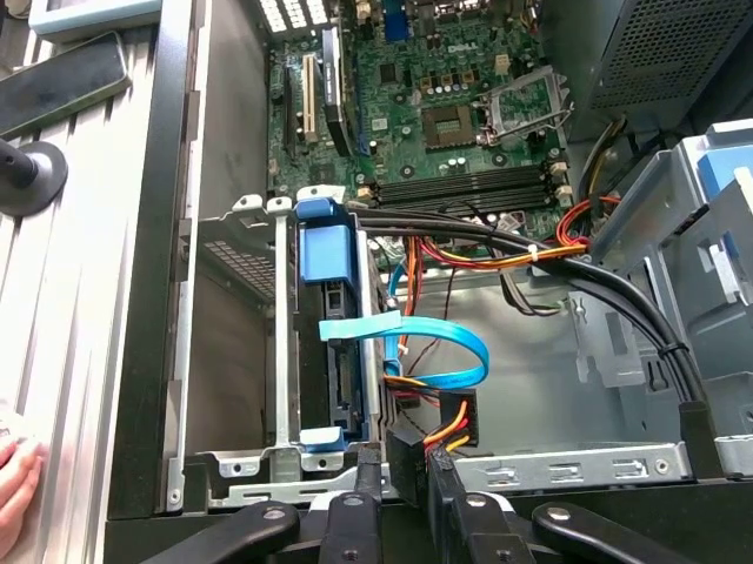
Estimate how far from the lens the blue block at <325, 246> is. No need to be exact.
It's about 0.22 m away.
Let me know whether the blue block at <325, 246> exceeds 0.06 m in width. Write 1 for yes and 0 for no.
0
